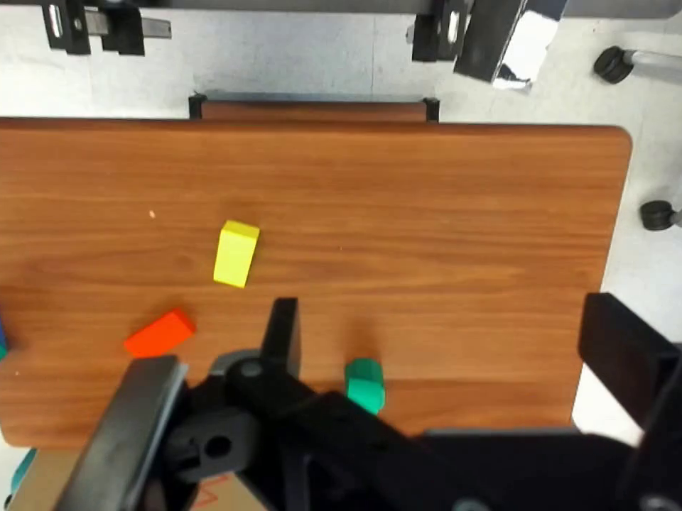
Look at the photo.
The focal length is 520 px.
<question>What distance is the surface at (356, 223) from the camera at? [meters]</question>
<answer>0.460</answer>
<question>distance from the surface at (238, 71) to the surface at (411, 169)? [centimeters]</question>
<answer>84.9</answer>
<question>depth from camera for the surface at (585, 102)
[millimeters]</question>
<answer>1171</answer>
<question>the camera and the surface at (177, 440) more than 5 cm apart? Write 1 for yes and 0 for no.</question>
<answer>1</answer>
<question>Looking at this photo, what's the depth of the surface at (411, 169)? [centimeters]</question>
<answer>44.1</answer>
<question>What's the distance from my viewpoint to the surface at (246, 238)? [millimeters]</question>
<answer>448</answer>
